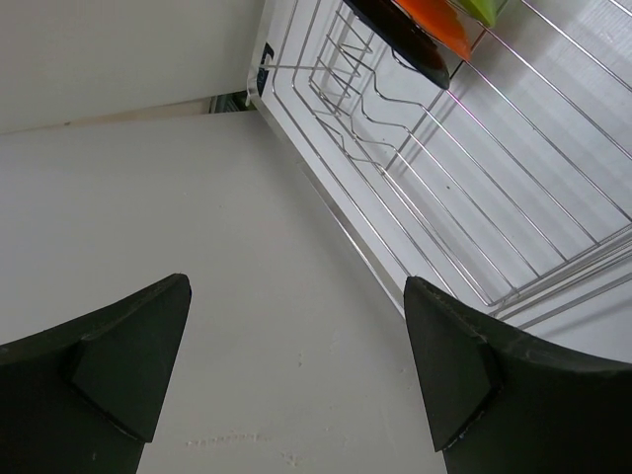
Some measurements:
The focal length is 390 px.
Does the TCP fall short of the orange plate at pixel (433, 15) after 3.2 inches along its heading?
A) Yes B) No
A) Yes
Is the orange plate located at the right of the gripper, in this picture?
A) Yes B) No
A) Yes
